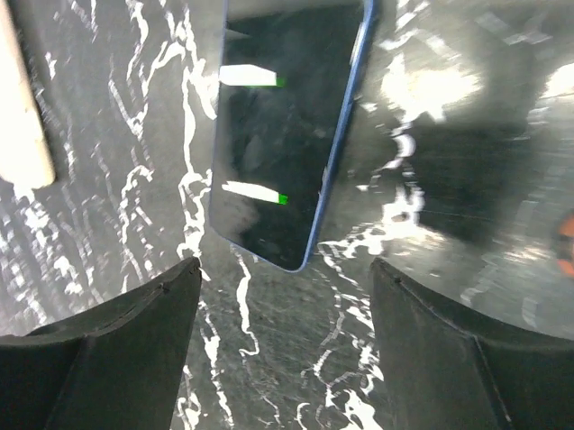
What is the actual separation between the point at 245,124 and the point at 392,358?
0.14 metres

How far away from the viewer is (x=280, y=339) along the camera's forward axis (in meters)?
0.24

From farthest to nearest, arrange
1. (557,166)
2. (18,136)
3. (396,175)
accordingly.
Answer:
(18,136)
(396,175)
(557,166)

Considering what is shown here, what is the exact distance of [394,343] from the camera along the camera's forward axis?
11.1 centimetres

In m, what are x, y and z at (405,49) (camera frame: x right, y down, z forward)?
(0.049, -0.069, 0.146)

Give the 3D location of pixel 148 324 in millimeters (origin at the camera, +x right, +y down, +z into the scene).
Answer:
(-37, 29, 93)

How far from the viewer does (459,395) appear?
0.07 metres

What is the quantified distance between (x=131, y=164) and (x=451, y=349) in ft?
0.79

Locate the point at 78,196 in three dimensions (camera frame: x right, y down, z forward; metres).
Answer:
(-0.178, -0.015, 0.299)

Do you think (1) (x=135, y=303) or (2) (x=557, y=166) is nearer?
(1) (x=135, y=303)

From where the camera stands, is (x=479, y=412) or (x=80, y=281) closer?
(x=479, y=412)

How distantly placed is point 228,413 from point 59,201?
0.24 meters

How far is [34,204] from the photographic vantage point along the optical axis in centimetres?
34.0

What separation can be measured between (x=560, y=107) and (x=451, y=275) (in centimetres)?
8.3

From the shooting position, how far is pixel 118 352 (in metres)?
0.08

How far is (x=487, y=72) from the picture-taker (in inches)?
5.34

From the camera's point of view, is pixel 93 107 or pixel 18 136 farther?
pixel 18 136

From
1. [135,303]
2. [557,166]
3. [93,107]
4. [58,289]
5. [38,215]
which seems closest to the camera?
[135,303]

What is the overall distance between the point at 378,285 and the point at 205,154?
136 mm

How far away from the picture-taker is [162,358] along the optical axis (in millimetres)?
103

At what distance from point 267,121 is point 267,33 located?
0.135 ft

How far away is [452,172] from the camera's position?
154 mm

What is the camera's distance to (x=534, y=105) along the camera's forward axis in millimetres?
132
